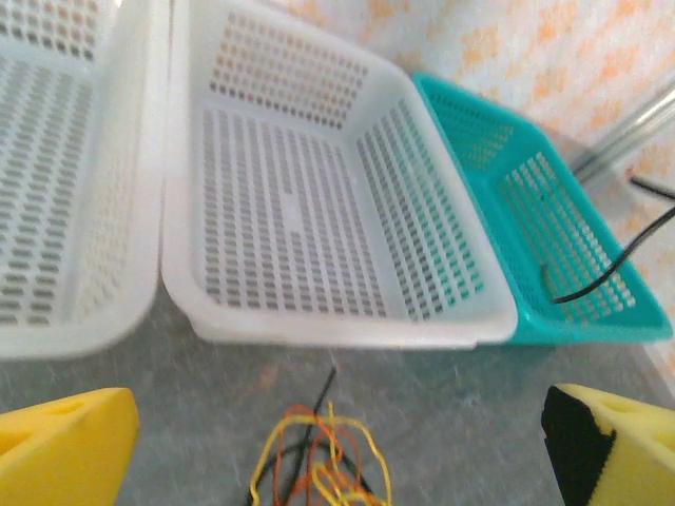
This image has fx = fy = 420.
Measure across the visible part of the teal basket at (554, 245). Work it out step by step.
True size ≈ 34.9 cm
Edge pixels: (420, 74), (596, 340)
Size in the image = √((596 - 420)² + (340 - 74)²) = 319 px
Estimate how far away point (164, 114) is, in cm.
25.8
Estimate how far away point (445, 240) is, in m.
0.385
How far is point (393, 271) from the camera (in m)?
0.418
